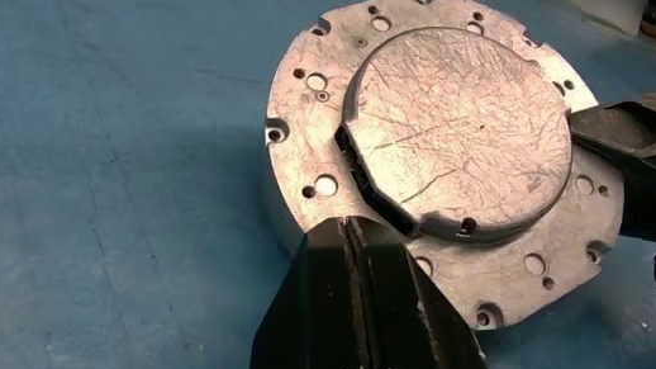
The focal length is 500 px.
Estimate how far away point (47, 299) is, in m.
0.094
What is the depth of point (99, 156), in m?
0.120
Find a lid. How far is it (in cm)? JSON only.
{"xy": [456, 129], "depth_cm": 11.3}
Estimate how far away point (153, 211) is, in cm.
11.6
